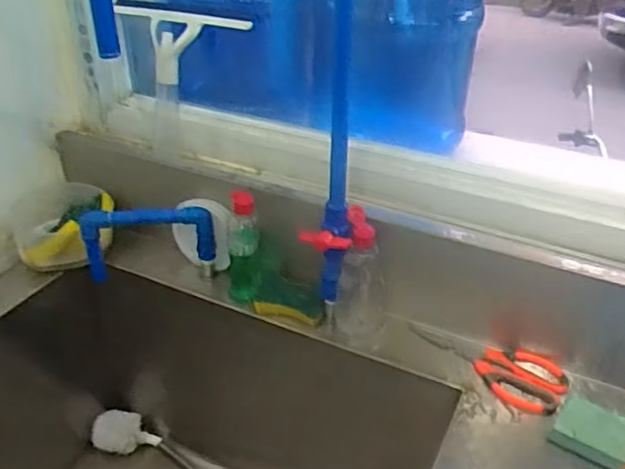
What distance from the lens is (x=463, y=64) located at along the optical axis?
0.955m

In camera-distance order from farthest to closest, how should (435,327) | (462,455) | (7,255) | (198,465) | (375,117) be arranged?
(198,465)
(375,117)
(7,255)
(435,327)
(462,455)

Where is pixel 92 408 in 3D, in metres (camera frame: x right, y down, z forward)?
(-0.394, 0.311, 1.104)

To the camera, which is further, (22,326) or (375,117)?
(375,117)

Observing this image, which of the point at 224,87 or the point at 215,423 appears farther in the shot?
the point at 215,423

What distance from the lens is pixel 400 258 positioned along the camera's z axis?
0.788 meters

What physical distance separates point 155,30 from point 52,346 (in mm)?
507

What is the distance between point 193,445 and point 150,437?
0.166m

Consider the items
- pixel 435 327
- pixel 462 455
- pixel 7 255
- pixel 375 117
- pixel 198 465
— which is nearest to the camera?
pixel 462 455

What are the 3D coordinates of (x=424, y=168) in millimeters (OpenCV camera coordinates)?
(156, -92, 862)

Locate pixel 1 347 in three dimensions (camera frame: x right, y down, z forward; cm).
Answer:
(-43.7, 15.8, 86.5)

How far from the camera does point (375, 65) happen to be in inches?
38.70

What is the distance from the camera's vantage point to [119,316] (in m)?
1.070

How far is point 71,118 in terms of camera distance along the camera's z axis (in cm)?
98.0

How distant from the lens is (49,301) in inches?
35.97

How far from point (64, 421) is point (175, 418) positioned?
22.5 centimetres

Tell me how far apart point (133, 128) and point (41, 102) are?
0.158m

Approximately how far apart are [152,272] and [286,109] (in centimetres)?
34.4

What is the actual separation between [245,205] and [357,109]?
296 mm

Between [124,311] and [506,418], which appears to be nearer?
[506,418]

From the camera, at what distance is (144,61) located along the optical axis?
104.9cm

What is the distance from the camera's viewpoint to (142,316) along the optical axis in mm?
1115

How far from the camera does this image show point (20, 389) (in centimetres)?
94.6
